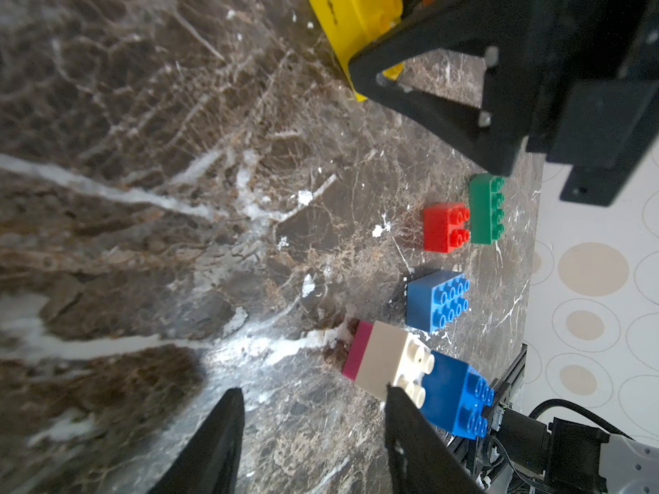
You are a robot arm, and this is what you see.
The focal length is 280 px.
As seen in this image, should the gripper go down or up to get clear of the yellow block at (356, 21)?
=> down
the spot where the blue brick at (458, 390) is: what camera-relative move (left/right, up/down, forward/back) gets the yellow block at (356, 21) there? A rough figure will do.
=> 53 millimeters to the right, 157 millimeters down and 17 millimeters forward
